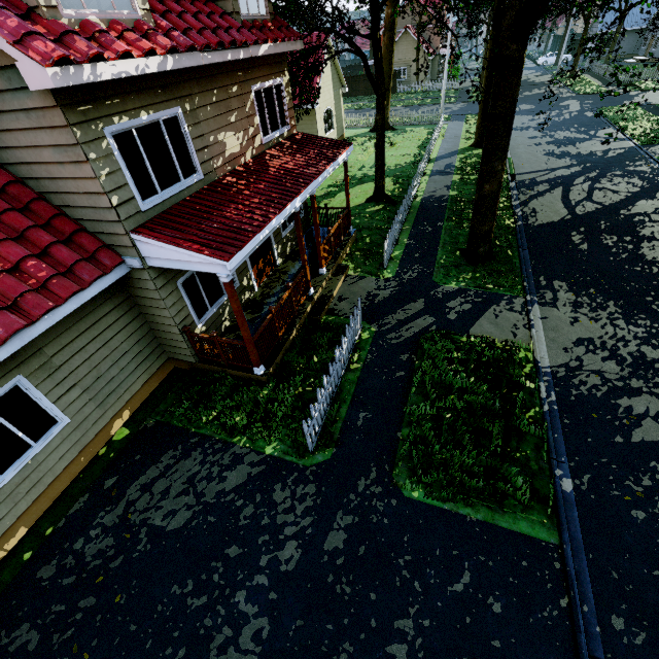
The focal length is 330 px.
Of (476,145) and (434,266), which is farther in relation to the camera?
(476,145)

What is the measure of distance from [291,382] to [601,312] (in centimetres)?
874

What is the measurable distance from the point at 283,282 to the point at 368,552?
7.83m

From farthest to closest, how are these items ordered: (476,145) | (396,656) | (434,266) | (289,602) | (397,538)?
(476,145) → (434,266) → (397,538) → (289,602) → (396,656)

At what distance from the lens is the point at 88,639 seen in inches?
189

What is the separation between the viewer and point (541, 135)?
22.9 meters

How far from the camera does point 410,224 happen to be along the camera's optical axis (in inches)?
559

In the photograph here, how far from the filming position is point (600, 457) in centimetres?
623

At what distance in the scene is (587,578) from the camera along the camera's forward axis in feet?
16.3

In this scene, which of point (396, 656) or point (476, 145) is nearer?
point (396, 656)

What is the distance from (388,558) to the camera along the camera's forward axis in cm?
527

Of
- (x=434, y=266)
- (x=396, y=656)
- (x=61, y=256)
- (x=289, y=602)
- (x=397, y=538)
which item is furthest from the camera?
(x=434, y=266)

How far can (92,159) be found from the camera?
17.5ft

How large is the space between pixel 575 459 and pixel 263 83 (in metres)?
11.9

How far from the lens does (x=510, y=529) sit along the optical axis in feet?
17.9

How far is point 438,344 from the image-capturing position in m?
8.57

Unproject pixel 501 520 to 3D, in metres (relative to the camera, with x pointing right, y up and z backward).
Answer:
(2.92, -3.24, -5.59)

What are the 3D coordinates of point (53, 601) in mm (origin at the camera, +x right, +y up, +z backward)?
(-4346, -4281, -5180)

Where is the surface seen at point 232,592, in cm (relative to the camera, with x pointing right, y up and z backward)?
(-151, -408, -511)

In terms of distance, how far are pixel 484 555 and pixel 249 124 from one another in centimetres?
1101

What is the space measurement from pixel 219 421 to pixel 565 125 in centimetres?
3122

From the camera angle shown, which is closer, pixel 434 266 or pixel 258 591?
pixel 258 591

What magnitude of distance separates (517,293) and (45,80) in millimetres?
11362
